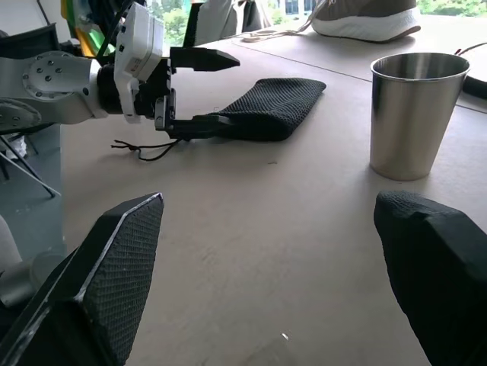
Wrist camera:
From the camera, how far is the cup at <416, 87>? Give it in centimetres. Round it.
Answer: 20 centimetres
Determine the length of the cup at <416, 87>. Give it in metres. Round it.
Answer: 0.10 metres
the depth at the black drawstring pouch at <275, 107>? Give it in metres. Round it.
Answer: 0.36 metres
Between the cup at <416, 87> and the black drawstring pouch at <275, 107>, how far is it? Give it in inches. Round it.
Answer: 7 inches
